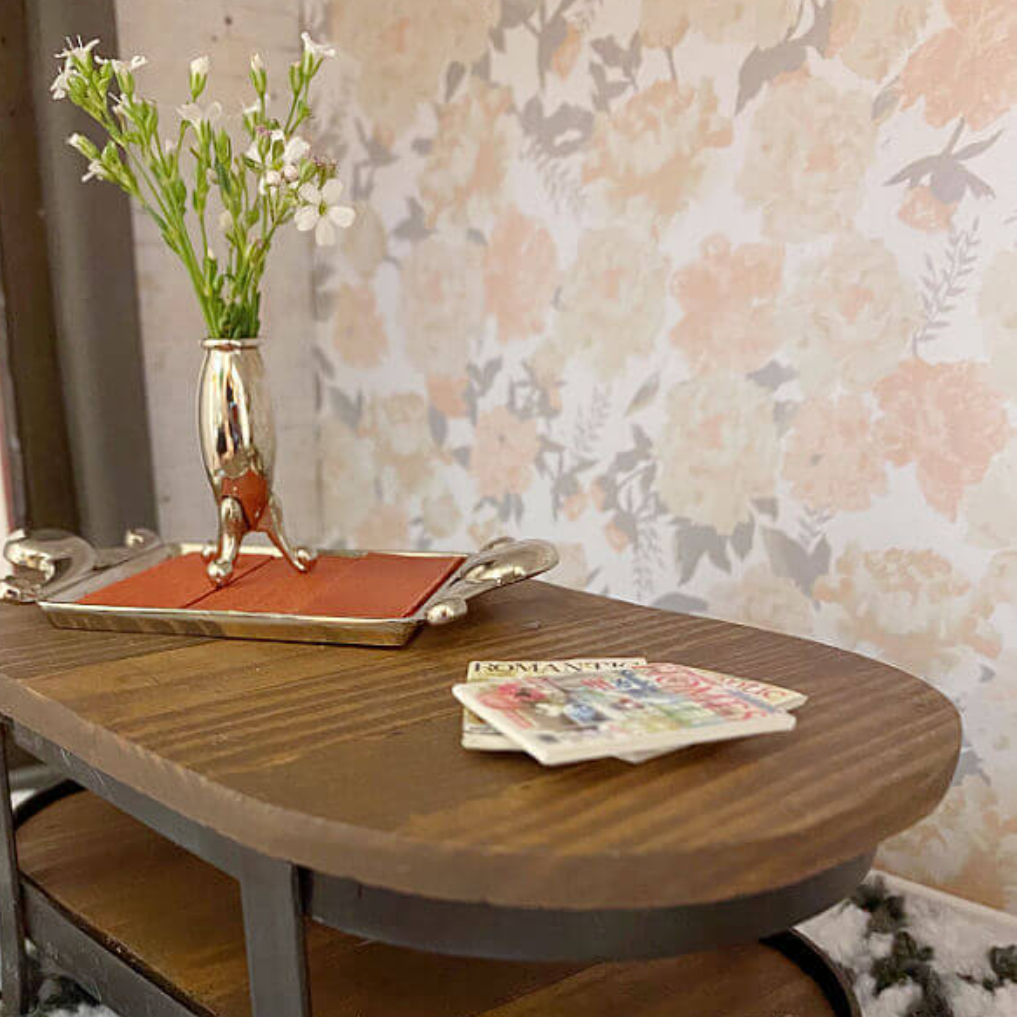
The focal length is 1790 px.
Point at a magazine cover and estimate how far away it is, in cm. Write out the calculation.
Pixel: (618, 712)
Opposite edges: (454, 695), (792, 719)
Span in the image = √((792 - 454)² + (719 - 695)²) = 339 px
Physical span ≈ 2.6 cm
Distance from the camera = focal length · physical span / span in the image = 1790 · 2.6 / 339 = 13.7 cm
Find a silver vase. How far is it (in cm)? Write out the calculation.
Pixel: (239, 452)
Opposite edges: (225, 339), (231, 576)
Span in the image = √((231 - 225)² + (576 - 339)²) = 237 px
Physical span ≈ 2.4 cm
Distance from the camera = focal length · physical span / span in the image = 1790 · 2.4 / 237 = 18.1 cm
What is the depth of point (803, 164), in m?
0.211
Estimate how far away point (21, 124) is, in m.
0.247
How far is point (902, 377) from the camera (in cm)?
20.7
